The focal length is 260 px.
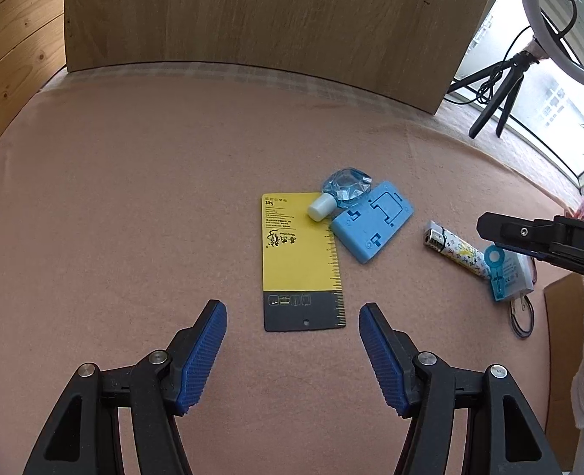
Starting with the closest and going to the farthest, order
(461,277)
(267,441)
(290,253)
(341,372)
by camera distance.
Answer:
(267,441)
(341,372)
(290,253)
(461,277)

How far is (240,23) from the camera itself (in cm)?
22.6

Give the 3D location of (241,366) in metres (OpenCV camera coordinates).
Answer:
(-0.028, 0.072, 0.132)

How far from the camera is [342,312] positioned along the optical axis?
158mm

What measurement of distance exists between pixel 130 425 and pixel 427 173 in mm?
325

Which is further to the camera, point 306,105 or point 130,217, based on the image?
point 306,105

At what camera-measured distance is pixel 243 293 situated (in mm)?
152

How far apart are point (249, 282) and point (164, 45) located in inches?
12.14

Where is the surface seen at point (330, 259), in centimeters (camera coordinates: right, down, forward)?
(2.6, 1.5, 17.3)

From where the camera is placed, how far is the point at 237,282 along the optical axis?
15.4 cm

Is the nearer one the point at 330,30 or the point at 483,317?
the point at 483,317

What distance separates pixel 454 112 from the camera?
36.0 cm

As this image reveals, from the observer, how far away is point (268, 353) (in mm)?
139

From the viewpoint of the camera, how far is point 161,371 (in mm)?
68

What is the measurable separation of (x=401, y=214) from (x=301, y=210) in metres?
0.08

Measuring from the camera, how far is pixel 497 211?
253mm

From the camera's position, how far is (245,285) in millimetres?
154

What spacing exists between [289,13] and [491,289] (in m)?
0.36

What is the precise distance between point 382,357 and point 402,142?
24.3 centimetres

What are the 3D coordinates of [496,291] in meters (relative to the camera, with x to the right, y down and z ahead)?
(0.187, 0.050, 0.183)

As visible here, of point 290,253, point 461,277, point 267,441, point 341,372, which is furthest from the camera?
point 461,277

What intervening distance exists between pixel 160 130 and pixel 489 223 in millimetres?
270
